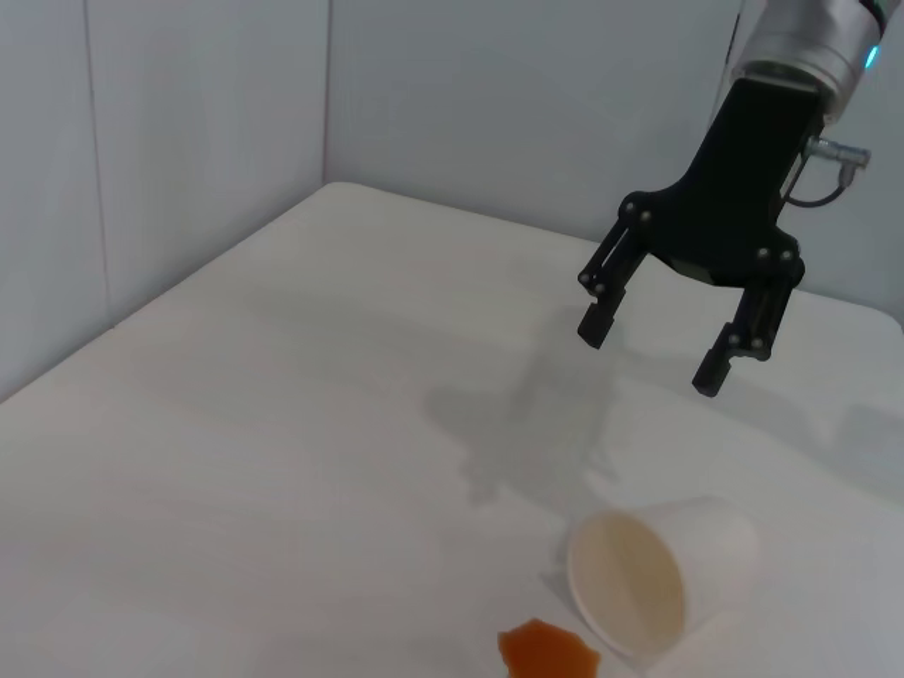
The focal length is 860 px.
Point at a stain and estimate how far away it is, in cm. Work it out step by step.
Location: (547, 654)
Endpoints: (499, 648), (589, 648)
Apparent span = 589 - 499 = 90 px
Physical span ≈ 4.5 cm
Distance = focal length × physical span / apparent span = 860 × 4.5 / 90 = 43.0 cm
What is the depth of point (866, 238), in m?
0.819
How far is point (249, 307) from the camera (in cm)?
66.9
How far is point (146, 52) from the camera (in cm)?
58.3
